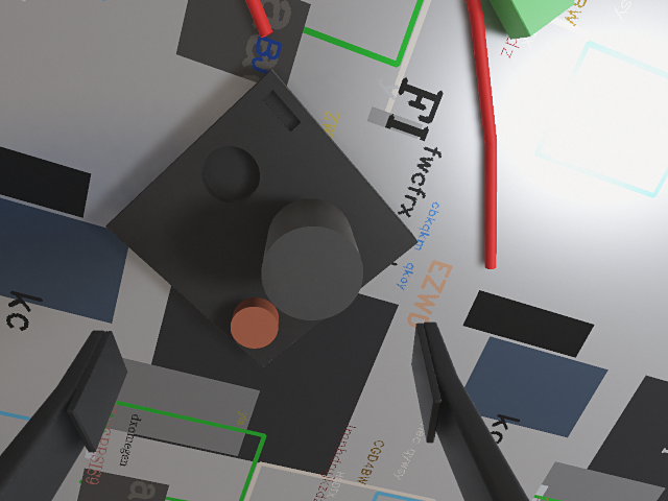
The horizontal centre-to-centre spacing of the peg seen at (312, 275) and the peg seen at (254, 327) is 5.3 centimeters.
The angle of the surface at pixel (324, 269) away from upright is 90 deg.
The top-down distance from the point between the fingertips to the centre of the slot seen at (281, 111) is 6.4 centimeters.
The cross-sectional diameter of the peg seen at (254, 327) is 2.5 centimeters.
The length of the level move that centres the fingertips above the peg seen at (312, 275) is 1.6 centimeters.
